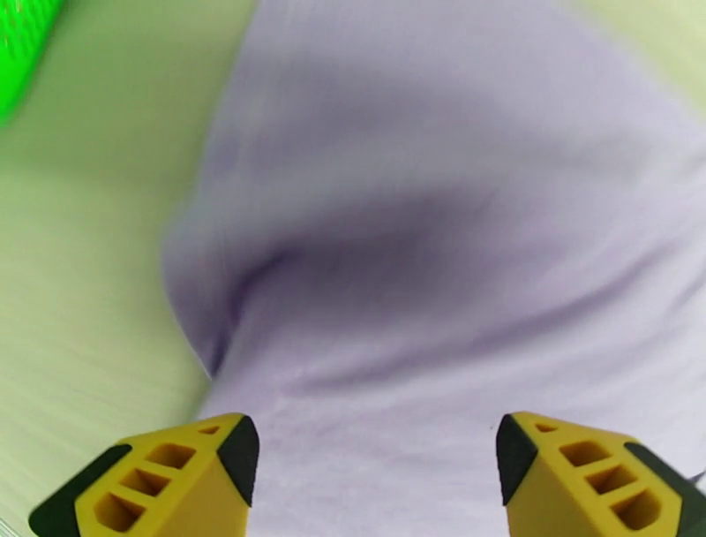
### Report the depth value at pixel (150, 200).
0.118m

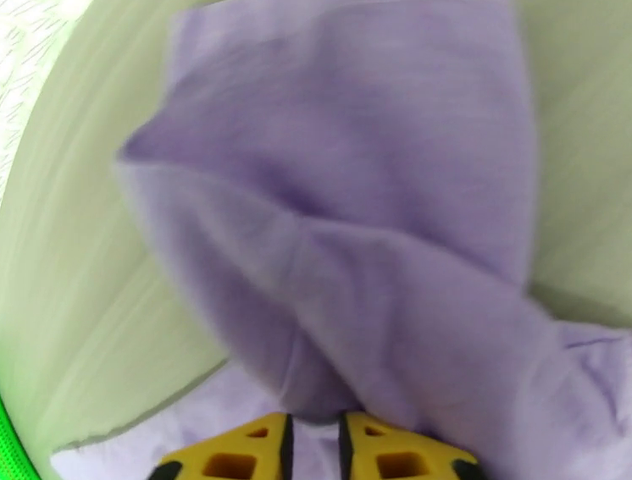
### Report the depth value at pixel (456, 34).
0.080m

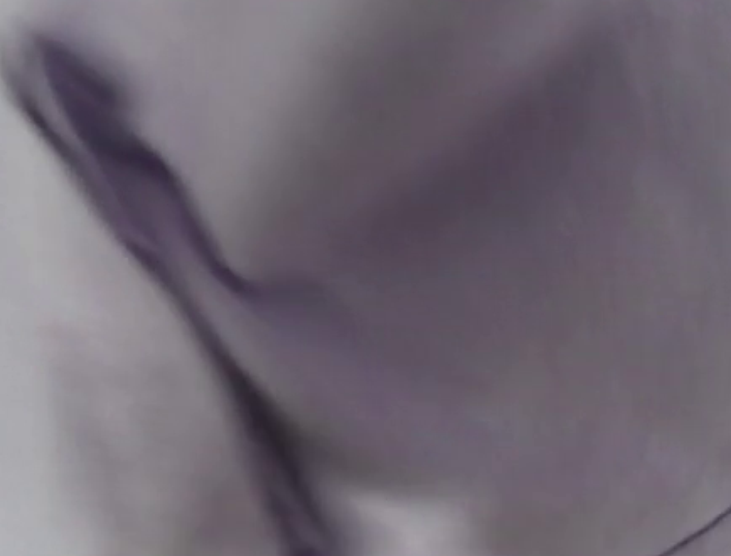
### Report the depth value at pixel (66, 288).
0.114m

